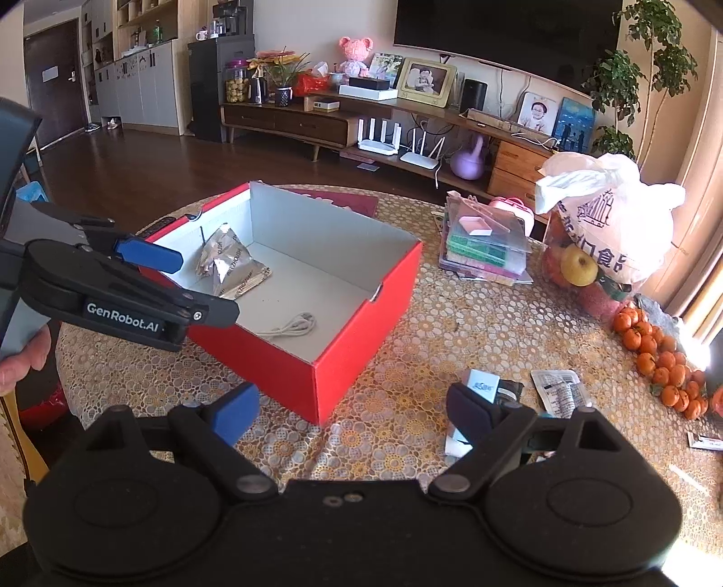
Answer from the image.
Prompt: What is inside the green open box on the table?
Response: The open box is red on the outside, not green, and it holds a crinkled silver packet and a white cable.

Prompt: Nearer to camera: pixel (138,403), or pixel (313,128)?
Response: pixel (138,403)

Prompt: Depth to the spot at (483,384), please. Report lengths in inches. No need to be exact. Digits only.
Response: 12

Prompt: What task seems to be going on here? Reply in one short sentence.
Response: Someone seems to be using hand-held grippers to pack small items from the table into a box, or to take them out.

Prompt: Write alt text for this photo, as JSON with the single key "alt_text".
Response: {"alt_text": "Grippers reach over a round table with a patterned cover, an open box, a bag of fruit and small packets, in a living room with a TV."}

